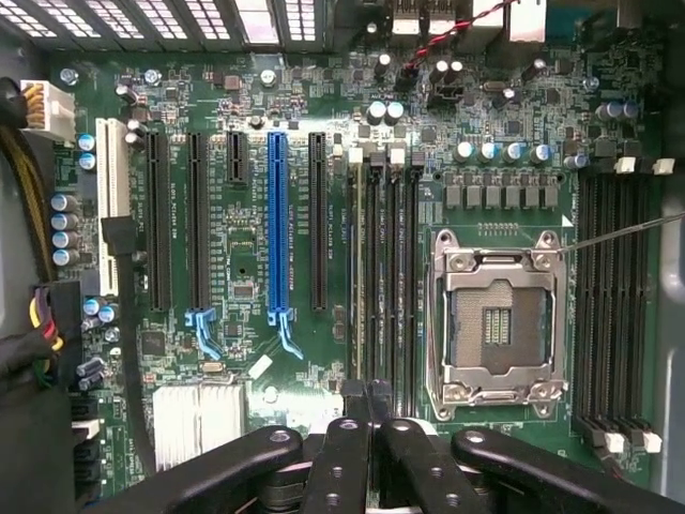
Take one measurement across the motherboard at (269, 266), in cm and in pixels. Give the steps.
Physical span ≈ 31.7 cm
Opposite edges: (60, 271), (654, 259)
Apparent span = sqrt((654 - 60)^2 + (271 - 259)^2) = 594 px
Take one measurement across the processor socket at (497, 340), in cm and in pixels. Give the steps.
Physical span ≈ 8.3 cm
Opposite edges: (497, 248), (497, 404)
Apparent span = 404 - 248 = 156 px
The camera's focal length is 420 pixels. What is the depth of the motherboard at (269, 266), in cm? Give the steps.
Depth = focal length * physical span / apparent span = 420 * 31.7 / 594 = 22.4 cm
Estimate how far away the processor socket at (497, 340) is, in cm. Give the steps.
Depth = focal length * physical span / apparent span = 420 * 8.3 / 156 = 22.3 cm
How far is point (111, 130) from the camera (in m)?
0.199
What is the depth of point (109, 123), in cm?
19.9
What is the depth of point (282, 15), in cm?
18.1
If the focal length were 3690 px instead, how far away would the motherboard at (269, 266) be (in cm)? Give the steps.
Depth = focal length * physical span / apparent span = 3690 * 31.7 / 594 = 196.9 cm
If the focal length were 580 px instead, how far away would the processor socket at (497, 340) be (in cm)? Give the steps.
Depth = focal length * physical span / apparent span = 580 * 8.3 / 156 = 30.9 cm
